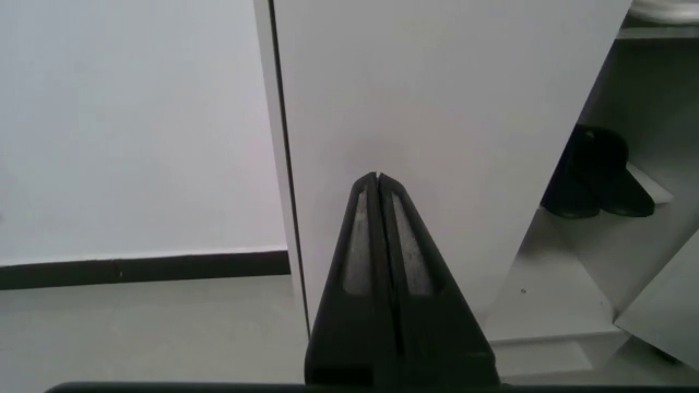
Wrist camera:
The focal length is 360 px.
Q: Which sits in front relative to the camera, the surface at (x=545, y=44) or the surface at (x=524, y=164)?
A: surface at (x=545, y=44)
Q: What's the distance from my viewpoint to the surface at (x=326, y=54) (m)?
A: 0.213
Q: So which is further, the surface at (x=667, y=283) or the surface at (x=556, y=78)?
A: surface at (x=667, y=283)
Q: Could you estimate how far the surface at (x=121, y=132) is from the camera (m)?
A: 0.520
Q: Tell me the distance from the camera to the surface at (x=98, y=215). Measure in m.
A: 0.612
